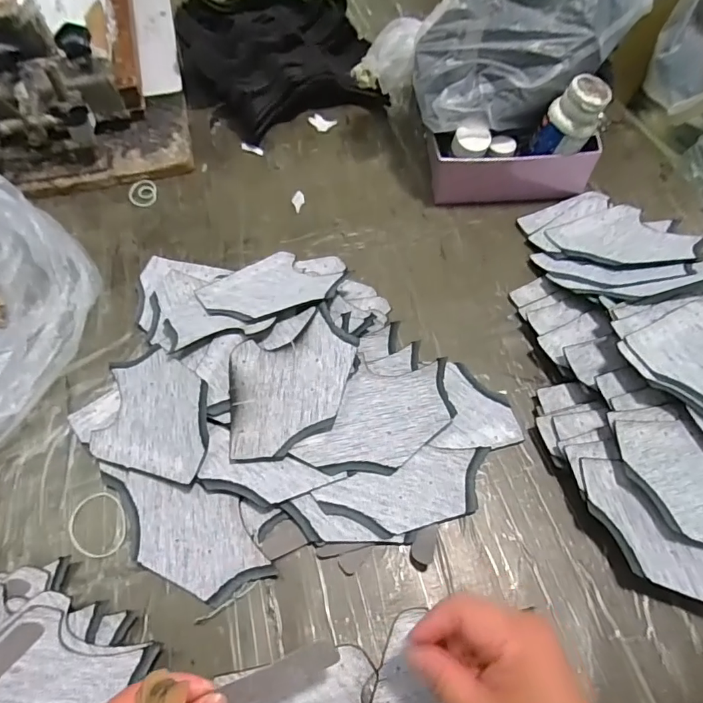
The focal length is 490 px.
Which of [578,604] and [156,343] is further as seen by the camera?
[156,343]

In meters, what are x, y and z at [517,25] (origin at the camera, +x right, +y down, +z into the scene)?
(0.155, -0.303, 0.485)

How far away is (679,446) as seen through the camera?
1.237 ft

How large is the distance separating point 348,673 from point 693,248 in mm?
491

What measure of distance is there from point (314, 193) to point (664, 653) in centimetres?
53.6

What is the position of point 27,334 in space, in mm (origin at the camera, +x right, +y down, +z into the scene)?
(-322, -16, 484)

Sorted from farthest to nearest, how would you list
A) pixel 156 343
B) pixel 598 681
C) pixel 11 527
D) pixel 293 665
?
pixel 156 343 > pixel 11 527 > pixel 598 681 > pixel 293 665

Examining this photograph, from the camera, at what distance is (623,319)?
0.42 meters

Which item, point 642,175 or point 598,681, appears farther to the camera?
point 642,175

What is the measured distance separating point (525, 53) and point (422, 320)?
0.27m

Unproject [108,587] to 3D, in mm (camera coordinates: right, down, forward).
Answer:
(-183, 178, 353)

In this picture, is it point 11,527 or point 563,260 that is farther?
point 563,260

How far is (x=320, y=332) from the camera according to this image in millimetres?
434

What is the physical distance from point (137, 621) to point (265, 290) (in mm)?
299

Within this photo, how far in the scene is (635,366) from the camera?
0.39m

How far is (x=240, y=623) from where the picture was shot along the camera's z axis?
1.112 ft

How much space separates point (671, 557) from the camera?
0.34 m

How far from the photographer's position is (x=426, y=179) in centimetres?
59.1

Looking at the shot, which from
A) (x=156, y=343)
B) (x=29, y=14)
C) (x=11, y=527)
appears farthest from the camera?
(x=29, y=14)

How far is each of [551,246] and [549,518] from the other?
0.920 ft

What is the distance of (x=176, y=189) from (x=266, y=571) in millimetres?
458

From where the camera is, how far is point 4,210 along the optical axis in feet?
1.59

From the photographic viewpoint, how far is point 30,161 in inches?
23.20
